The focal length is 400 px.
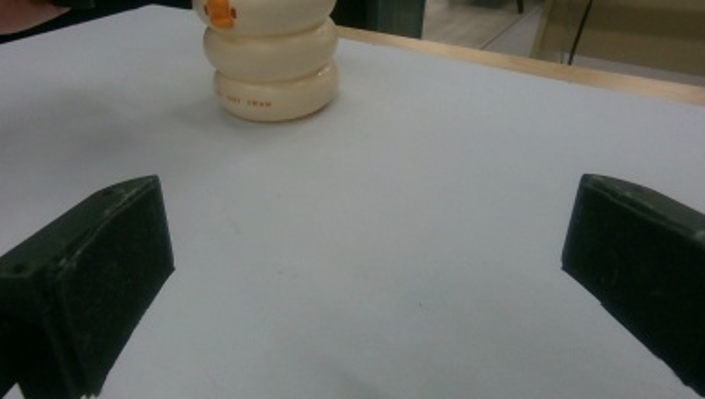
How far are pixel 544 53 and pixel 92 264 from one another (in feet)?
5.364

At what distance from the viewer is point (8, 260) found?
0.056 m

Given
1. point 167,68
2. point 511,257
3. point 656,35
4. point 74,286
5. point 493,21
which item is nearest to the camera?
point 74,286

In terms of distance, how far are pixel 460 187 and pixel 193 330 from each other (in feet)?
0.545

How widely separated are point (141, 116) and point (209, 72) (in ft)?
0.319

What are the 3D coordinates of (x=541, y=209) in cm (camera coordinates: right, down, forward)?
(10.5, 0.6, 22.6)

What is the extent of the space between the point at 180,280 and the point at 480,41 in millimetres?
2669

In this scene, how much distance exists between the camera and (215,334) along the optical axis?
16.7 centimetres

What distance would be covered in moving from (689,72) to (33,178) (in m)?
1.625

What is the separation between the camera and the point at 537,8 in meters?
3.073

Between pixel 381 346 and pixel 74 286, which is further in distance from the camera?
pixel 381 346

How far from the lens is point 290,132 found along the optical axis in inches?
11.71

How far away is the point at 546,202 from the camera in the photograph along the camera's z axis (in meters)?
0.231

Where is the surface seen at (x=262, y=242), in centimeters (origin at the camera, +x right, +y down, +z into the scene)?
(-4.8, 2.3, 20.9)

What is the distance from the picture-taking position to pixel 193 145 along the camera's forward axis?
28.5 cm

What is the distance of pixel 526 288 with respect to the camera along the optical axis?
0.184m

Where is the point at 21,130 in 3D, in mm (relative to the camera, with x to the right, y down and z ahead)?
(-265, -55, 306)

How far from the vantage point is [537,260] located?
0.646 feet

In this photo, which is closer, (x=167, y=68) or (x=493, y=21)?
(x=167, y=68)

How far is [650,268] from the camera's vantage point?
67mm

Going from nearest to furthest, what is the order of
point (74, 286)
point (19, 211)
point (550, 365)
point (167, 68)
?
point (74, 286), point (550, 365), point (19, 211), point (167, 68)

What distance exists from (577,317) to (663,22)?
1447mm

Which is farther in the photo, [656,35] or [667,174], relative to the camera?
[656,35]
